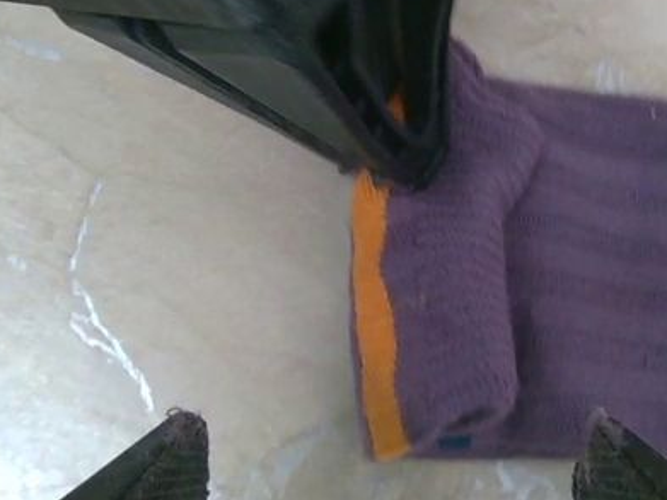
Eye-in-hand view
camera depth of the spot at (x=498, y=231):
5.9 in.
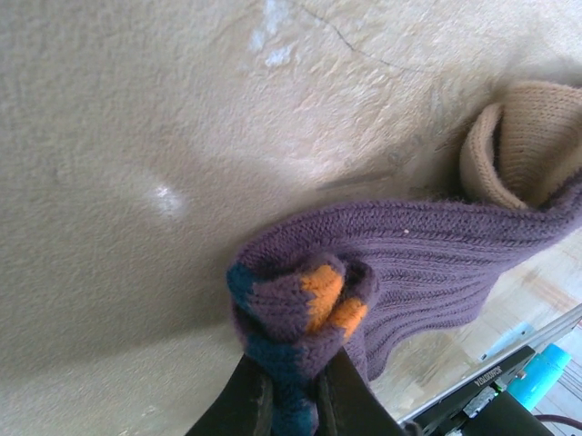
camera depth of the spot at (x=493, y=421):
12.7 in.
